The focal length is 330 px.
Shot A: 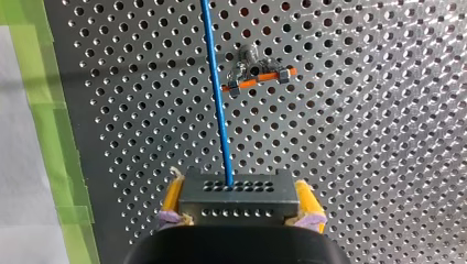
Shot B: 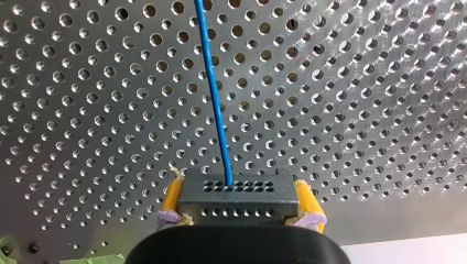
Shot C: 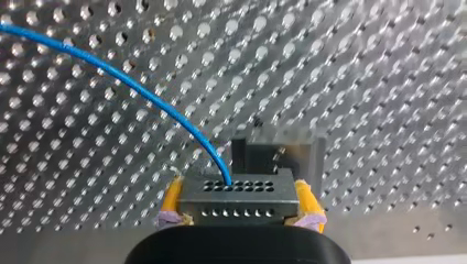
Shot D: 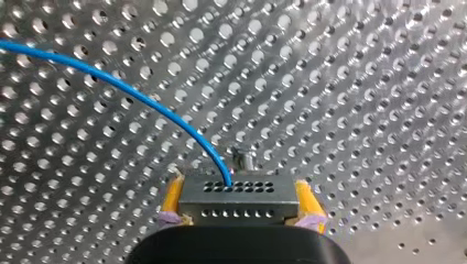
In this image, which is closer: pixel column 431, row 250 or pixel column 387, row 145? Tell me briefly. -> Pixel column 387, row 145, I think.
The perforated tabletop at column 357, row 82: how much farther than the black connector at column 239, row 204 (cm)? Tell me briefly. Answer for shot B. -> Something like 15.1 centimetres.
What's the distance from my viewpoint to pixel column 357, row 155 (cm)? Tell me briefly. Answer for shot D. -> I'd say 26.8 centimetres.
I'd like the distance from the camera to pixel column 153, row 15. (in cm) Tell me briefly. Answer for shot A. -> Estimated at 32.4 centimetres.
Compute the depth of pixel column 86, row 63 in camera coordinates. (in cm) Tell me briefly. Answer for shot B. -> 24.9 centimetres, roughly.
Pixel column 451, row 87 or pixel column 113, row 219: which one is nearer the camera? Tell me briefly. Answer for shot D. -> Pixel column 451, row 87 is closer.
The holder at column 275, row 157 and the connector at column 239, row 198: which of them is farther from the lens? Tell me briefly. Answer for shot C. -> The holder is the farther one.
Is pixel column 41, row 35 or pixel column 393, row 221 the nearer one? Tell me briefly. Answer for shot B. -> That's pixel column 41, row 35.
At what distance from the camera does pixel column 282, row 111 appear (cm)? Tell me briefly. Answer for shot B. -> Pixel column 282, row 111 sits about 27.7 centimetres away.
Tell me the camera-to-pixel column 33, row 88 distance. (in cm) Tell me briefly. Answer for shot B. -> Around 25.8 centimetres.
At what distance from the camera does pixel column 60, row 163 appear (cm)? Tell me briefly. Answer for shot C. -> About 29.3 centimetres.
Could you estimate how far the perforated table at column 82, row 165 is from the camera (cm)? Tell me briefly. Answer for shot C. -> 29.1 centimetres or so.
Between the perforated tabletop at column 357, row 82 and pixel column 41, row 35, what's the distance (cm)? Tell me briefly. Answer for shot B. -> Looks like 23.9 centimetres.
